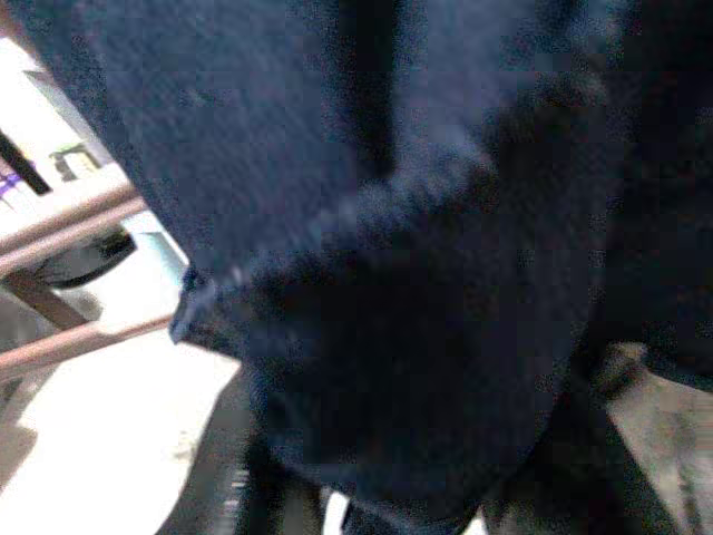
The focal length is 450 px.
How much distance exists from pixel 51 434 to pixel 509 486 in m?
0.977

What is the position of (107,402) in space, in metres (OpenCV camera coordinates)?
(-0.459, 0.257, 0.820)

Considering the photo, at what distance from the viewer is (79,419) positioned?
0.810 meters

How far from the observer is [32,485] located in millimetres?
760

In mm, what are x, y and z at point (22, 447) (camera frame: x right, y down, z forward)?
(-595, 328, 795)

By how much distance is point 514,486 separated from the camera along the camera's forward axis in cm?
6.0

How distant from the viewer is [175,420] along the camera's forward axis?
786mm

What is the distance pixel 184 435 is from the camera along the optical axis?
769mm

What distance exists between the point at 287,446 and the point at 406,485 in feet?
0.052

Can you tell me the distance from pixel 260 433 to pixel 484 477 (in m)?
0.030

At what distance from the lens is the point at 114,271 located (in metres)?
0.977

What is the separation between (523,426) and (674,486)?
0.808m

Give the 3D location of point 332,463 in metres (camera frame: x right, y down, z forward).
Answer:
(-0.003, 0.026, 0.057)

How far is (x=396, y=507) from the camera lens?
6.0cm

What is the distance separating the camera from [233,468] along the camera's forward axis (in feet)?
0.191

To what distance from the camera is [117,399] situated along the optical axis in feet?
2.690
